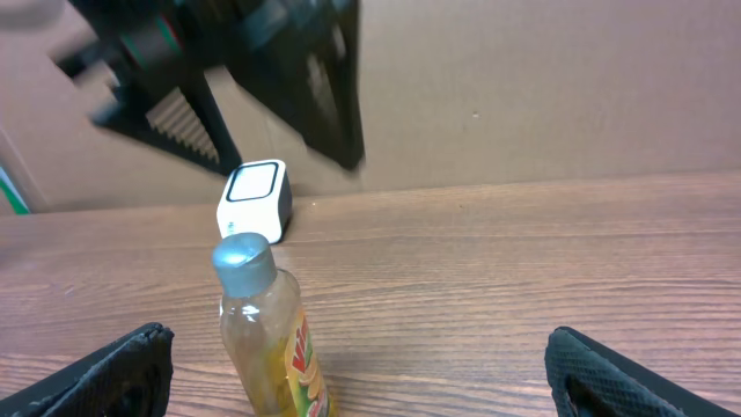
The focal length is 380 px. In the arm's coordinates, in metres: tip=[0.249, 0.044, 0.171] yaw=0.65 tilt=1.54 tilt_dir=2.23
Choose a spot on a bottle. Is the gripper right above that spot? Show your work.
Bottle: at (266, 336)
Going straight down, the gripper lands: below the picture
Offset right in the picture: about -0.067 m
Offset up in the picture: about 0.081 m
Picture right, in the arm's axes = (cos(yaw), sin(yaw)) = (cos(0.65), sin(0.65)) = (0.796, 0.605)
Picture up, in the arm's axes = (-sin(yaw), cos(yaw)) = (-0.605, 0.796)
Move = offset right * picture right + offset up * picture up = -0.067 * (0.796, 0.605) + 0.081 * (-0.605, 0.796) = (-0.102, 0.024) m
Target = tip + move = (0.249, 0.044) + (-0.102, 0.024) = (0.147, 0.068) m
Distance to move = sqrt((-0.102)^2 + 0.024^2) = 0.105 m
Lined up (within 0.02 m)? 0.105 >= 0.02, so no
